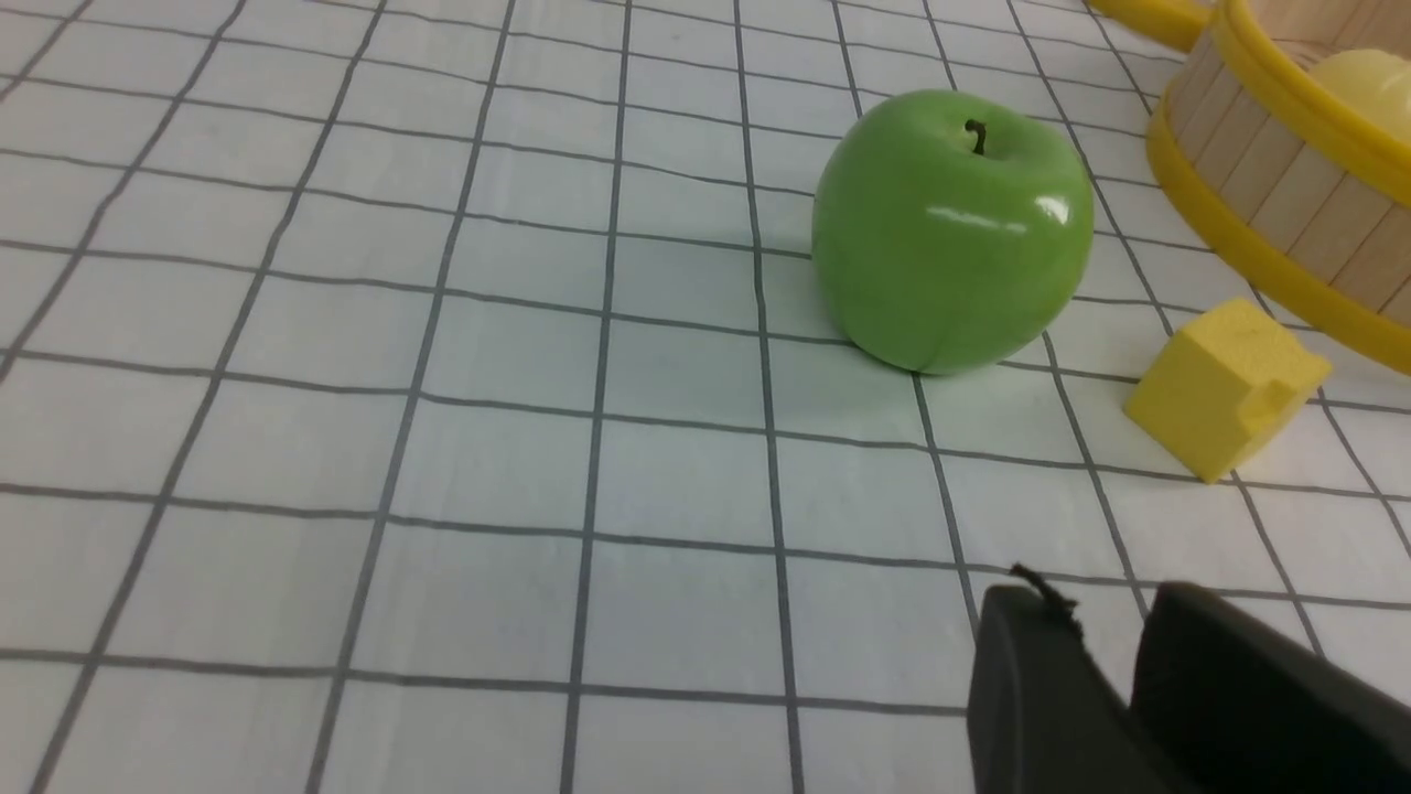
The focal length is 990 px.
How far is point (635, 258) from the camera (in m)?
0.319
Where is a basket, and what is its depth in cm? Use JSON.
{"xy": [1281, 172], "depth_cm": 35.8}
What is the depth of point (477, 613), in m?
0.225
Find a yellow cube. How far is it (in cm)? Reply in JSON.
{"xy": [1231, 378], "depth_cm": 28.1}
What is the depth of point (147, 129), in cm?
31.6
